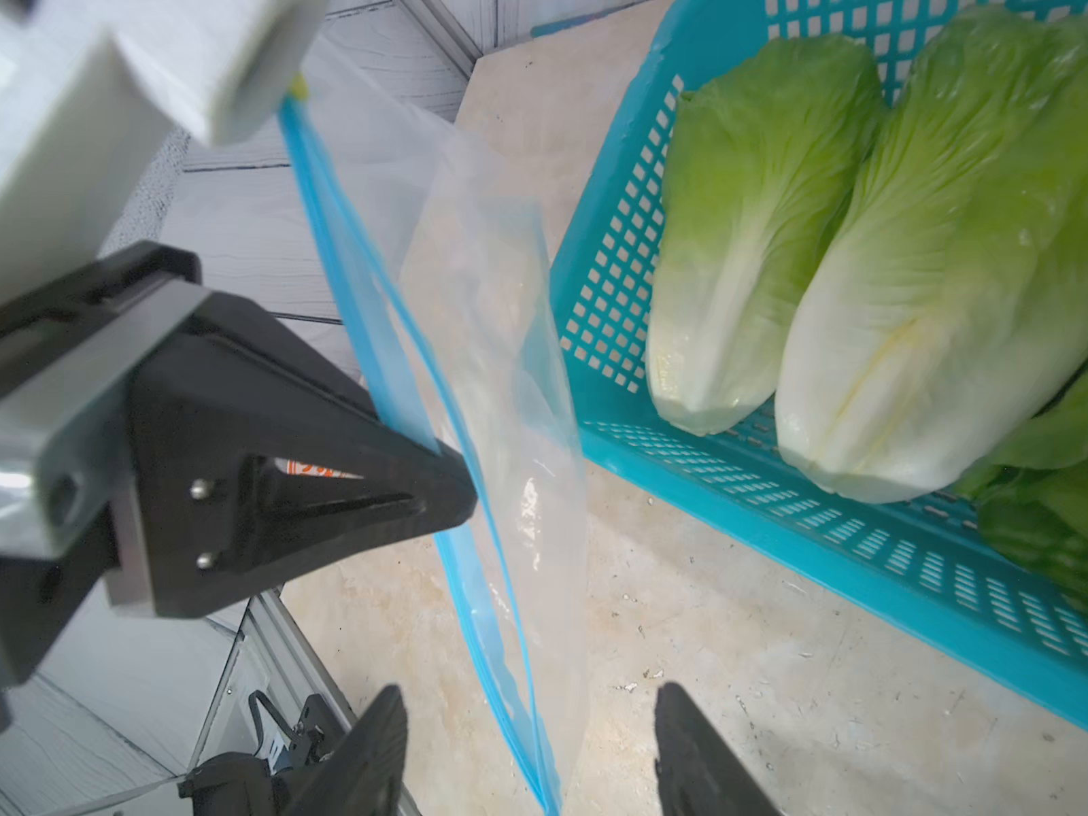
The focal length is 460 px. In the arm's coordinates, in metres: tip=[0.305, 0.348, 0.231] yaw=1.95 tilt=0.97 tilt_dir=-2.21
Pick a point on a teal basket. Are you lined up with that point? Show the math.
Teal basket: pixel (907, 559)
Where the gripper would land, going straight down: (770, 631)
Gap right in the image ≈ 0.067 m
Gap up in the image ≈ 0.030 m
Image right, in the arm's axes = (cos(yaw), sin(yaw)) = (cos(1.95), sin(1.95)) = (-0.370, 0.929)
Image up, in the arm's axes = (-sin(yaw), cos(yaw)) = (-0.929, -0.370)
Move = gap right × image right + gap up × image up = 0.067 × (-0.370, 0.929) + 0.030 × (-0.929, -0.370) = (-0.053, 0.051) m
Goal = tip + move = (0.305, 0.348) + (-0.053, 0.051) = (0.252, 0.399) m
Length of the move = √((-0.053)² + 0.051²) = 0.074 m
Lined up (within 0.02 m)? 0.074 ≥ 0.02, so no
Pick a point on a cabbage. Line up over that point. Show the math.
Cabbage: pixel (776, 126)
Where the gripper would land, going straight down: (770, 631)
Gap right in the image ≈ 0.055 m
Gap up in the image ≈ 0.202 m
Image right, in the arm's axes = (cos(yaw), sin(yaw)) = (cos(1.95), sin(1.95)) = (-0.370, 0.929)
Image up, in the arm's axes = (-sin(yaw), cos(yaw)) = (-0.929, -0.370)
Move = gap right × image right + gap up × image up = 0.055 × (-0.370, 0.929) + 0.202 × (-0.929, -0.370) = (-0.208, -0.024) m
Goal = tip + move = (0.305, 0.348) + (-0.208, -0.024) = (0.097, 0.324) m
Length of the move = √((-0.208)² + (-0.024)²) = 0.209 m
Already lined up (within 0.02 m)? 0.209 ≥ 0.02, so no
